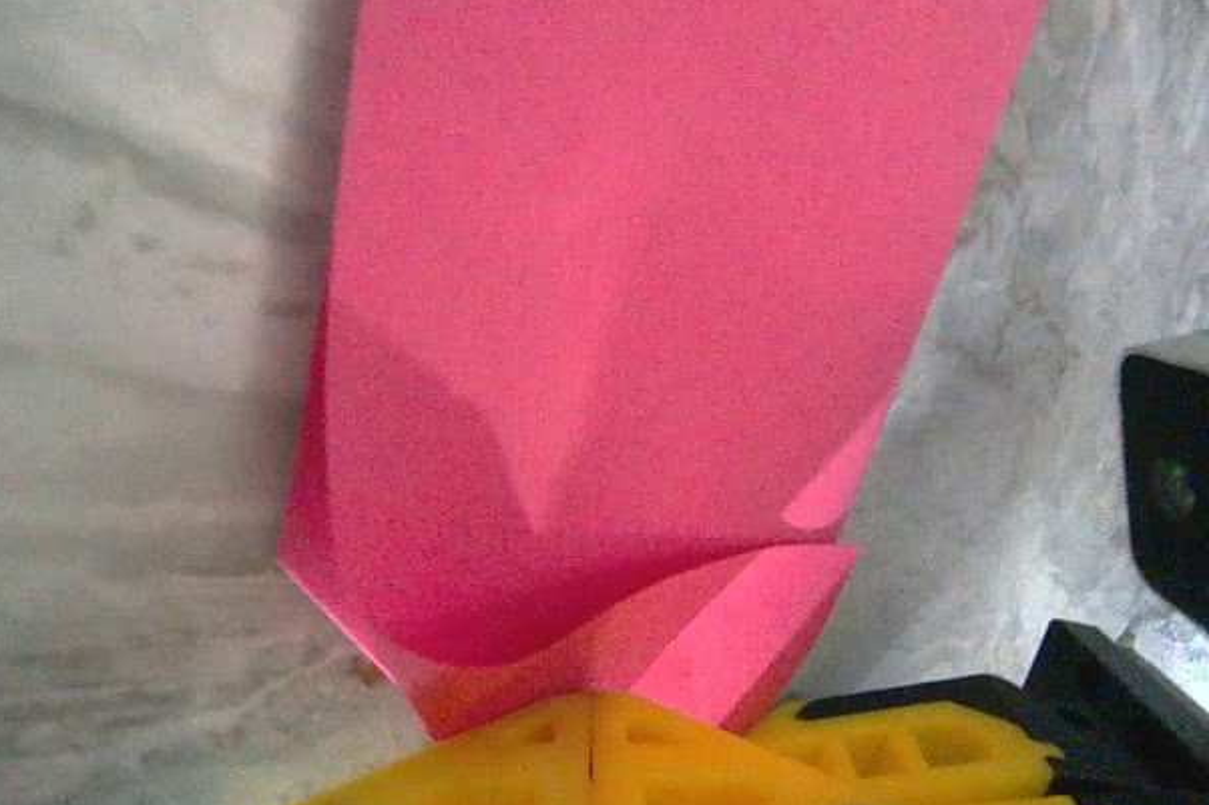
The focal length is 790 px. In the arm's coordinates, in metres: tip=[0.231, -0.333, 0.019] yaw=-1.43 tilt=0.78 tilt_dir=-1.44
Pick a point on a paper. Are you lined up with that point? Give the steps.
Paper: at (653, 199)
Where the gripper would land if it went straight down: (564, 721)
Error right in the picture ≈ 0.011 m
Error up in the picture ≈ 0.060 m
Picture right, in the arm's axes = (cos(yaw), sin(yaw)) = (cos(-1.43), sin(-1.43)) = (0.140, -0.990)
Picture up, in the arm's axes = (-sin(yaw), cos(yaw)) = (0.990, 0.140)
Move = error right × picture right + error up × picture up = 0.011 × (0.140, -0.990) + 0.060 × (0.990, 0.140) = (0.061, -0.002) m
Goal = tip + move = (0.231, -0.333) + (0.061, -0.002) = (0.292, -0.335) m
Length of the move = √(0.061² + (-0.002)²) = 0.061 m
Lined up (within 0.02 m)? 0.061 ≥ 0.02, so no
